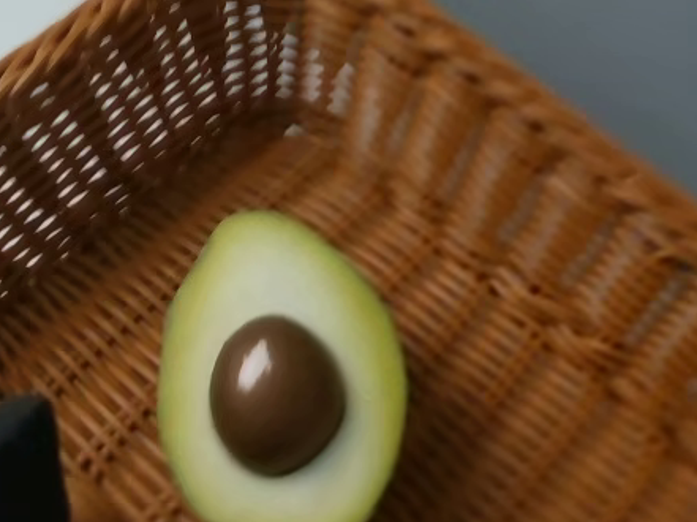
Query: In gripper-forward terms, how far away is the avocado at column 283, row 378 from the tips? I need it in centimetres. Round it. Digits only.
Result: 9
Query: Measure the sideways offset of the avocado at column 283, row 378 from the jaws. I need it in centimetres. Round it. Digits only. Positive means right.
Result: -3
